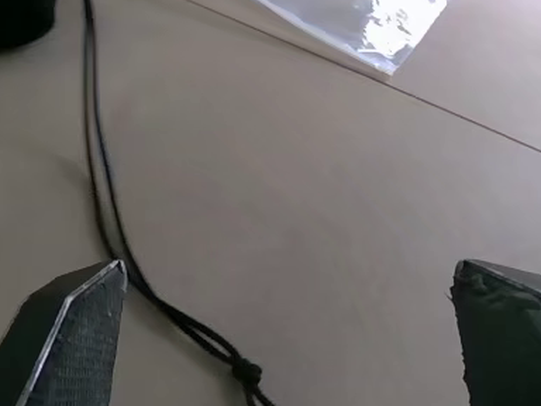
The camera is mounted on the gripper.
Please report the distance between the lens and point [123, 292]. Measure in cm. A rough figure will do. 10
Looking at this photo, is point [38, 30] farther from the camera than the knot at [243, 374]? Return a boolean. true
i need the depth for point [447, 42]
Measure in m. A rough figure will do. 0.35
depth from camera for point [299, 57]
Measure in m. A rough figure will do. 0.31
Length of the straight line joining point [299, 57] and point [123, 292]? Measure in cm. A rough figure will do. 23
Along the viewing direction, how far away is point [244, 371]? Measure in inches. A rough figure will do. 7
